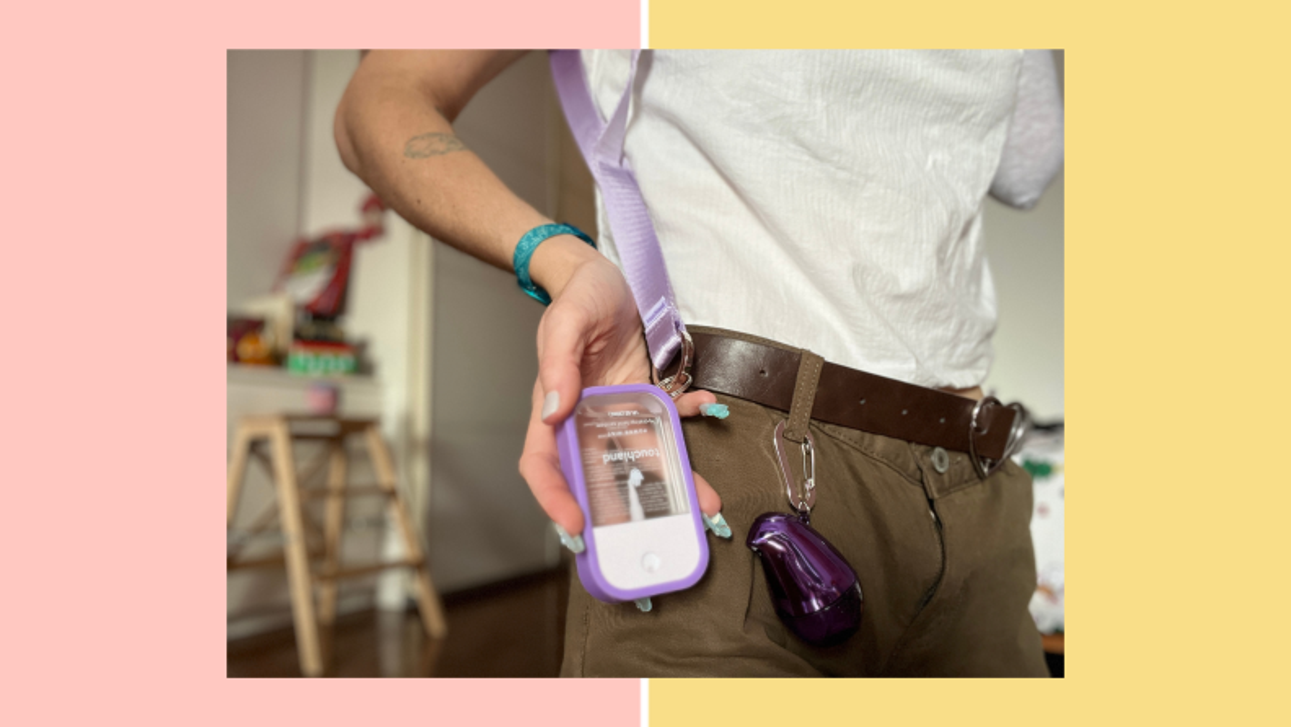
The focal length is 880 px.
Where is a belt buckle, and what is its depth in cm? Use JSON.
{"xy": [1008, 447], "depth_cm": 61.1}
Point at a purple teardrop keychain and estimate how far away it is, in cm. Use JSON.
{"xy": [806, 563], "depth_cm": 43.1}
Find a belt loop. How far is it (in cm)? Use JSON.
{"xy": [802, 396], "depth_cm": 48.1}
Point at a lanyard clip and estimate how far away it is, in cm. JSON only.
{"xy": [807, 484], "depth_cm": 47.1}
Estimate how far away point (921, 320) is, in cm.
55.1
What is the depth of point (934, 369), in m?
0.560
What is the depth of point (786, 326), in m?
0.511
